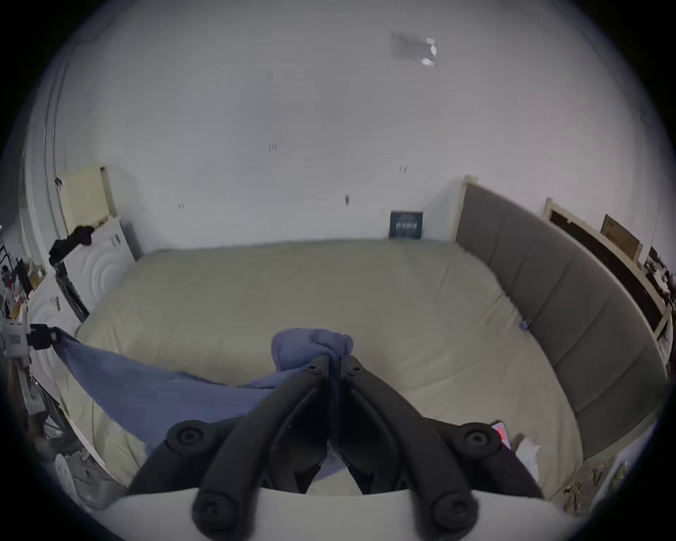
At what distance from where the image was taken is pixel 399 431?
0.153 ft

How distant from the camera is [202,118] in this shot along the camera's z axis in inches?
15.16
